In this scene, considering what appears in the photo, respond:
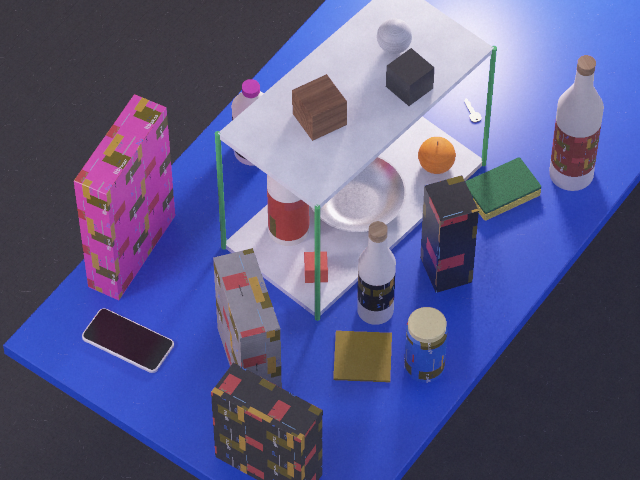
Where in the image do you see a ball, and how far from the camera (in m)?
(394, 36), 4.011 m

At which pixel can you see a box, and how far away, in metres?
[449, 233], 4.039 metres

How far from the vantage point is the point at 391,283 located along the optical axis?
159.77 inches

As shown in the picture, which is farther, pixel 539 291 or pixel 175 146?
pixel 175 146

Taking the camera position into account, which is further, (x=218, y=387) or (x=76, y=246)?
(x=76, y=246)

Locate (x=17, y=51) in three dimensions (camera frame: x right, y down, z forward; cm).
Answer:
(-64.0, -39.9, 535.0)

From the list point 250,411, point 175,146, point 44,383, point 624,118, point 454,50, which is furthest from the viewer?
point 175,146

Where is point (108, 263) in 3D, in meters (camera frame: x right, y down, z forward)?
(-0.342, 0.038, 4.084)

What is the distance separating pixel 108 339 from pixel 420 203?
1.902 ft

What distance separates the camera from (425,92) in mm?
4005

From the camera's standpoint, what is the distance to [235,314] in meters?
3.903

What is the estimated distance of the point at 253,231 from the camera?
13.875ft

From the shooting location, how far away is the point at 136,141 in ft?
13.044

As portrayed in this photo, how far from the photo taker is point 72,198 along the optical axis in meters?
5.133

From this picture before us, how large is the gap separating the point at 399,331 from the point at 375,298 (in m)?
0.089

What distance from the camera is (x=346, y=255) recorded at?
4201 mm

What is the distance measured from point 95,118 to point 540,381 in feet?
3.600

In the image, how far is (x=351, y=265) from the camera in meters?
4.190

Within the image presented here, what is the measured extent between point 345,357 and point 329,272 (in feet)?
0.537
